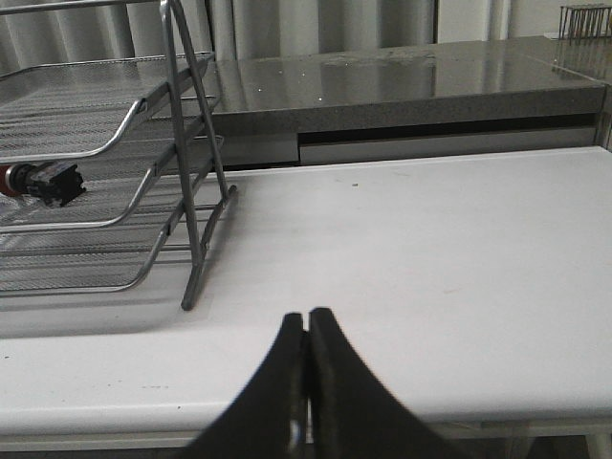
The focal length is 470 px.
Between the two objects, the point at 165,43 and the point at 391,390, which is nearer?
the point at 391,390

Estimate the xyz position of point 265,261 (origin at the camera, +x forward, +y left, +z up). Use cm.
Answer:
(50.9, 4.1, -4.7)

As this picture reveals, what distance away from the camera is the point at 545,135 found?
2.383 feet

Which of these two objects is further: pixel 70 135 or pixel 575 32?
pixel 575 32

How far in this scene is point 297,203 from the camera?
0.632 metres

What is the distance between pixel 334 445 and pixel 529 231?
520 mm

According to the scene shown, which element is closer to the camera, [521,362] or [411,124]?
[521,362]

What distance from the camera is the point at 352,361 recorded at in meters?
0.087

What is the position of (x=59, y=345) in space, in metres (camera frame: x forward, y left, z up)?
(0.411, 0.210, -0.110)

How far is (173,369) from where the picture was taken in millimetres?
375

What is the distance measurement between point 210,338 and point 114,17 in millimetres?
1126

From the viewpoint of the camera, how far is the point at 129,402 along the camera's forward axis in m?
0.350

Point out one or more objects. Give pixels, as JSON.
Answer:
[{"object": "rack", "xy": [115, 133]}]

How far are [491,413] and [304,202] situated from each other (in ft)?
1.207

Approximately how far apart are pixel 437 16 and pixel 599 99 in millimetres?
630

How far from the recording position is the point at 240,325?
1.367ft

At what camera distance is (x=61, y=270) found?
1.653ft

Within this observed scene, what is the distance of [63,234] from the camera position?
0.575 metres
